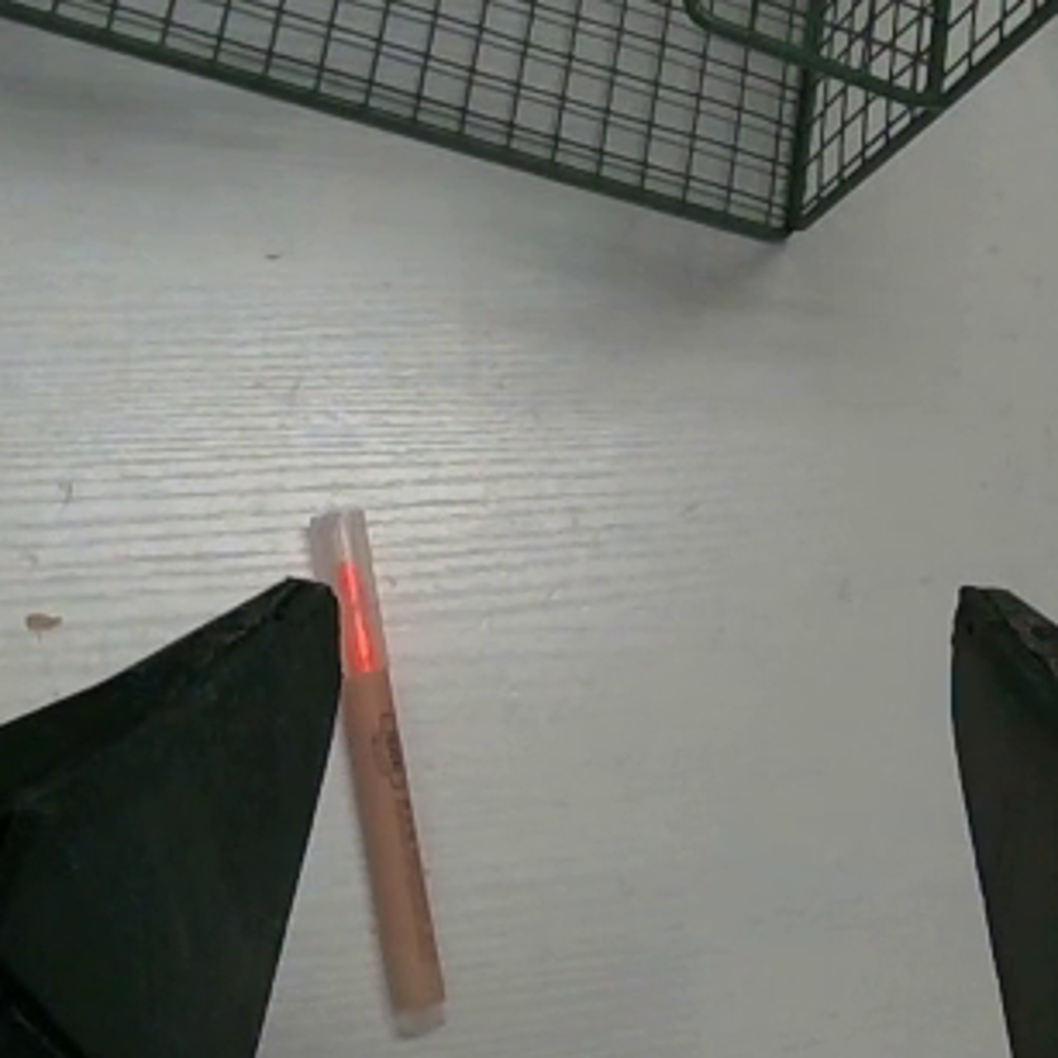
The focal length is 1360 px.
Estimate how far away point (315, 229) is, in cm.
33.9
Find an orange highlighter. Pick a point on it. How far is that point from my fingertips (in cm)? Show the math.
Where the fingertips would meet: pixel (638, 617), depth ≈ 14.9 cm
Orange highlighter: pixel (342, 535), depth ≈ 32.3 cm
Forward = object depth - fingertip depth = 32.3 - 14.9 = 17.4 cm
Right of the fingertips ≈ -7.7 cm
Down from the fingertips ≈ 0.0 cm
Distance = √(forward² + right² + down²) = √(17.4² + (-7.7)² + 0.0²) = 19.0 cm
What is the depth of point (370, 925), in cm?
30.7
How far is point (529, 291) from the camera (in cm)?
35.8
